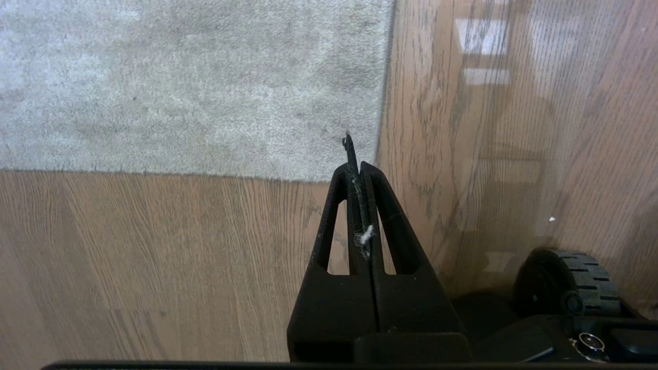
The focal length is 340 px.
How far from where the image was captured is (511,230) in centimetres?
52.9

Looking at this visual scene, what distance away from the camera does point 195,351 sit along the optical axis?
2.215 ft

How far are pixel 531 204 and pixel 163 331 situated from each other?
0.709 m

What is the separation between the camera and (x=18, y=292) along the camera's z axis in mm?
648

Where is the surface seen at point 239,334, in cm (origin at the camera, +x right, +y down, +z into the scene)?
(-17.4, 28.1, 64.5)

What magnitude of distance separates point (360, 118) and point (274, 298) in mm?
357

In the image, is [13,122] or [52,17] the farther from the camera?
[13,122]

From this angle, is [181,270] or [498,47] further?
[181,270]

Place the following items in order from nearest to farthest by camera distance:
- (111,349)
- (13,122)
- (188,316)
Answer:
1. (13,122)
2. (188,316)
3. (111,349)

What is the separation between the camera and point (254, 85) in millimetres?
438

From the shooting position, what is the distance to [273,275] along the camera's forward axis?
57.9cm

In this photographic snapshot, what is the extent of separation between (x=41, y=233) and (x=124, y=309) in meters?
0.202

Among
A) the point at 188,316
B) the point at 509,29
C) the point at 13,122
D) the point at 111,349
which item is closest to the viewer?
the point at 509,29

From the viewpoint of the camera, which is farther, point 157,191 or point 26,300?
point 26,300

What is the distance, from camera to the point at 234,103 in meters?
0.450

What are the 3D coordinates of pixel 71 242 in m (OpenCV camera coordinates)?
(-0.462, 0.093, 0.591)

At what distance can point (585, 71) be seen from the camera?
429mm

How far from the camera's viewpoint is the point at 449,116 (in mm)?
460

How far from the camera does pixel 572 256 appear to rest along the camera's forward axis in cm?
46.8

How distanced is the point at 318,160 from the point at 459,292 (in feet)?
1.146

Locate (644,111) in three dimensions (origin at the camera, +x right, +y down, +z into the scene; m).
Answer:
(0.426, -0.107, 0.446)

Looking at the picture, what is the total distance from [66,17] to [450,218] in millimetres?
598

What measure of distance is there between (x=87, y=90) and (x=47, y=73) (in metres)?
0.056
